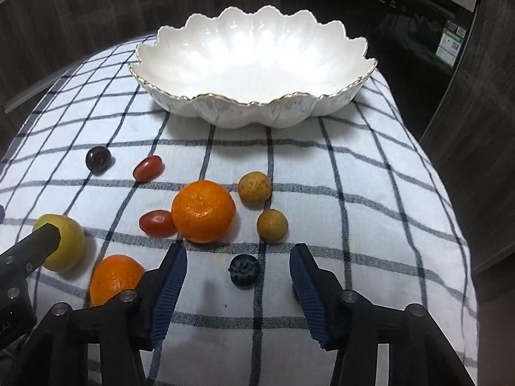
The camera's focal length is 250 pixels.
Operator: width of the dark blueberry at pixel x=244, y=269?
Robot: 2.0cm
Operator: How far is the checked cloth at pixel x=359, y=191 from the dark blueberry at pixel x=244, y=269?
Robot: 12.0cm
